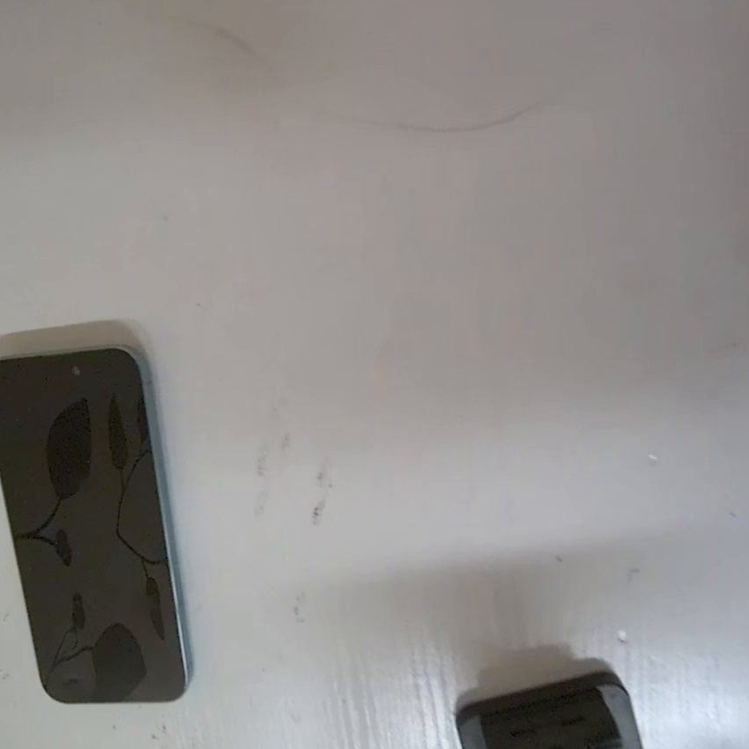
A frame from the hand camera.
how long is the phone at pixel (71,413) Maybe 145 mm.
